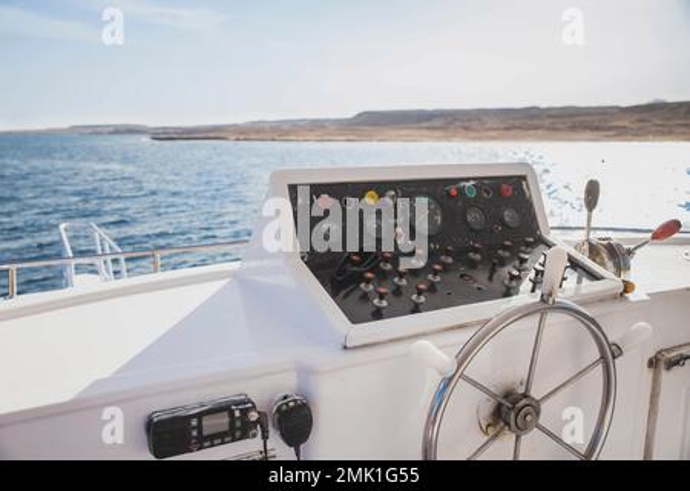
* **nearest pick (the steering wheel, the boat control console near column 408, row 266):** the steering wheel
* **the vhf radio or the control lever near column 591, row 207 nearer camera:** the vhf radio
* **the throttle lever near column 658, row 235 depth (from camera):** 156 centimetres
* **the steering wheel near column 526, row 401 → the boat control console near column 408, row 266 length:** 34 centimetres
